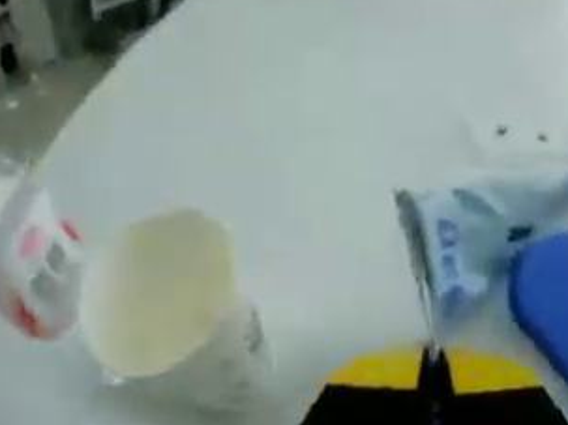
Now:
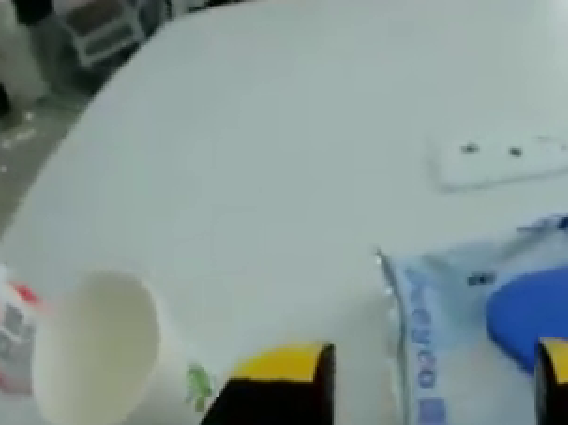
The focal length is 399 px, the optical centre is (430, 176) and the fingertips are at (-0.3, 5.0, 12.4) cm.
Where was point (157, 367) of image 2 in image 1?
[226, 308]
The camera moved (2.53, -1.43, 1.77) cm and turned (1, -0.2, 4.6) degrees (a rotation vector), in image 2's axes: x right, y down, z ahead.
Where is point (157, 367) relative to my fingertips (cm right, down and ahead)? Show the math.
Match in image 1: (226, 308)
Lens distortion: too large to triangulate
Depth by eye ≈ 9.8 cm
Right of the camera ≈ -9.0 cm
Down from the camera ≈ 6.4 cm
From the fingertips = (right, down, depth) − fingertips = (-9.0, 6.4, 9.8) − (-0.3, 5.0, 12.4) = (-8.7, 1.4, -2.6) cm
Is that point where the fingertips would close? no
